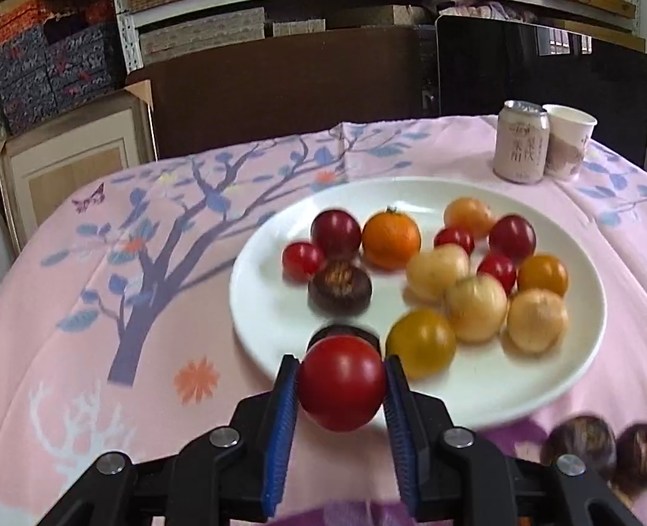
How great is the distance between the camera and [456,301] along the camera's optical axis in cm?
20.3

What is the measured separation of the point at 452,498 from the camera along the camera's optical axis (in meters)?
0.062

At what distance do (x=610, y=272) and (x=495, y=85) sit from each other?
3.100 ft

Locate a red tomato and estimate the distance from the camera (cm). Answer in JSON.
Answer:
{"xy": [342, 382], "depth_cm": 10.5}

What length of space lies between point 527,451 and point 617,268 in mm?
208

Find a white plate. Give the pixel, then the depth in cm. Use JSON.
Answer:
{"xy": [271, 313], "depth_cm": 24.7}

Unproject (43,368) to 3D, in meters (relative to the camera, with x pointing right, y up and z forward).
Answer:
(-0.221, -0.079, 0.226)

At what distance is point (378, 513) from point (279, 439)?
0.350ft

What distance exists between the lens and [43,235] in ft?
1.335

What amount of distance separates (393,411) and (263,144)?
0.507 metres

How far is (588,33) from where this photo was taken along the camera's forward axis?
0.893 m

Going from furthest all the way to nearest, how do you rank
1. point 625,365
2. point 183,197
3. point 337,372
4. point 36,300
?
point 183,197
point 36,300
point 625,365
point 337,372

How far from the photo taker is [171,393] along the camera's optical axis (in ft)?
0.705

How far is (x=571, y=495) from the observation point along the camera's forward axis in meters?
0.052

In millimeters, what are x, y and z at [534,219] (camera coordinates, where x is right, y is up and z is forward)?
(177, 38, 279)

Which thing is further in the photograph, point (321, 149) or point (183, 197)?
point (321, 149)

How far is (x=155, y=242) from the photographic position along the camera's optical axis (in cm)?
35.5

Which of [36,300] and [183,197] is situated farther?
[183,197]

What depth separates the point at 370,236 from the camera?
27.0cm
